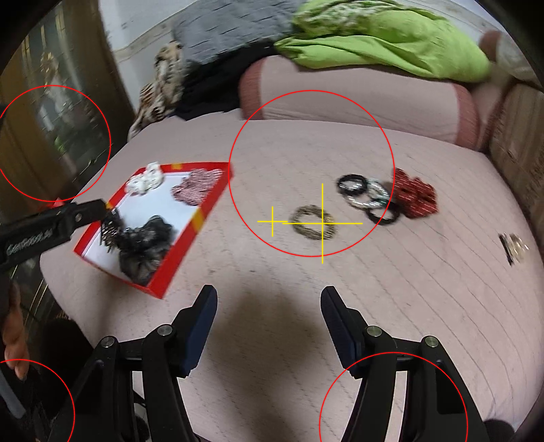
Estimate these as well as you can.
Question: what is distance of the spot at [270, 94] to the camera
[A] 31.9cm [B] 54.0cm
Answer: B

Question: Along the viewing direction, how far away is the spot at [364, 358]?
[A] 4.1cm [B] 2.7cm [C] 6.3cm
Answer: C

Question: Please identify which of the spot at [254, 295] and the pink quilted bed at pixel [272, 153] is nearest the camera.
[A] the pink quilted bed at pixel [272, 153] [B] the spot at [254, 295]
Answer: B

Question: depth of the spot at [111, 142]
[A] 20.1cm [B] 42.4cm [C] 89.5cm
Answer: C

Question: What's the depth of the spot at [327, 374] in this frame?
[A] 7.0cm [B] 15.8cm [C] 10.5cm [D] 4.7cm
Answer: B

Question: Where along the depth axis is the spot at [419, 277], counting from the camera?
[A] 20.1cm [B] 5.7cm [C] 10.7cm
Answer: A

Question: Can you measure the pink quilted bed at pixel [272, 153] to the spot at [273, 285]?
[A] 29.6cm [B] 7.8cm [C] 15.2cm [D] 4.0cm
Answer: A

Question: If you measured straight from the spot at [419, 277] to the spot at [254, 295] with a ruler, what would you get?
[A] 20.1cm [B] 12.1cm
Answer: A

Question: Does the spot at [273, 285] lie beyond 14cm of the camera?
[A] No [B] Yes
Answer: B

